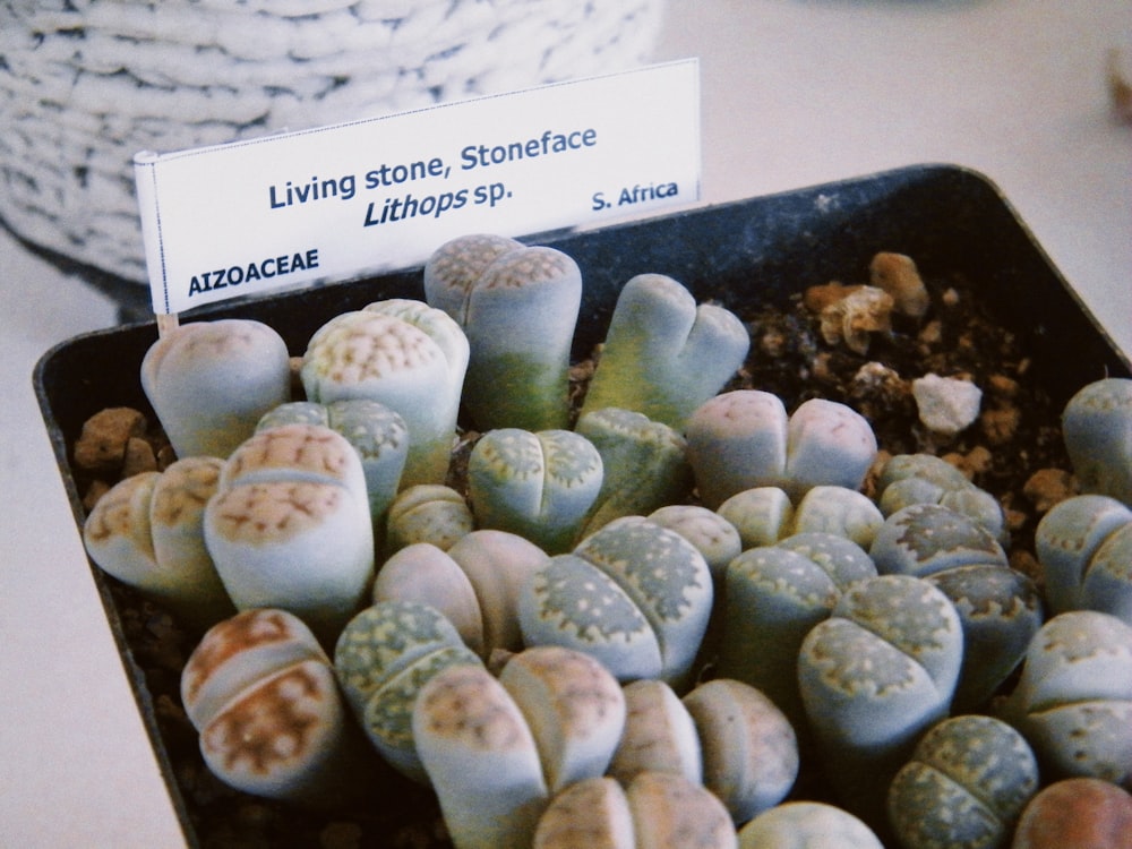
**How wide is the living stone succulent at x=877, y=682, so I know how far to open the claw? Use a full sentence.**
The width across the living stone succulent at x=877, y=682 works out to 0.016m.

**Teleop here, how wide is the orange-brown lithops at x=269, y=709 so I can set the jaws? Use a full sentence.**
Measured across, the orange-brown lithops at x=269, y=709 comes to 0.022m.

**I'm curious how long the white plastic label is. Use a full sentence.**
The actual length of the white plastic label is close to 0.081m.

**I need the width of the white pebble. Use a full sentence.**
The width across the white pebble works out to 0.009m.

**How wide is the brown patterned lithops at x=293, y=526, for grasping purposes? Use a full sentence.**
To grasp the brown patterned lithops at x=293, y=526, the gripper must open about 0.023m.

